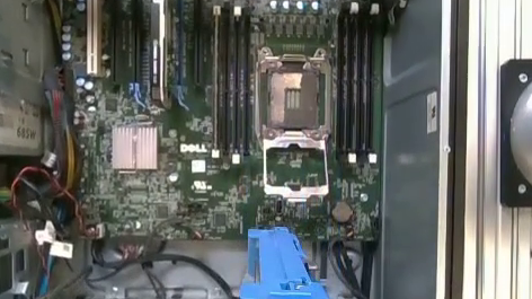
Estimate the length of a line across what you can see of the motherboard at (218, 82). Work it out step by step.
Actual size ≈ 30.7 cm
Edges: (74, 82), (379, 82)
Size in pixels = 379 − 74 = 305 px
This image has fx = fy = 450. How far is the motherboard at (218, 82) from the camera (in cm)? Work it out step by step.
Depth = focal length × actual size ÷ size in pixels = 450 × 30.7 ÷ 305 = 45.3 cm
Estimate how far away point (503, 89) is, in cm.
48.9
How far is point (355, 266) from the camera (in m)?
0.487
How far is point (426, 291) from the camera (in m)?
0.342
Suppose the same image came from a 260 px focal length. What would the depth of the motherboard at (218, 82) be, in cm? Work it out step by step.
Depth = focal length × actual size ÷ size in pixels = 260 × 30.7 ÷ 305 = 26.2 cm
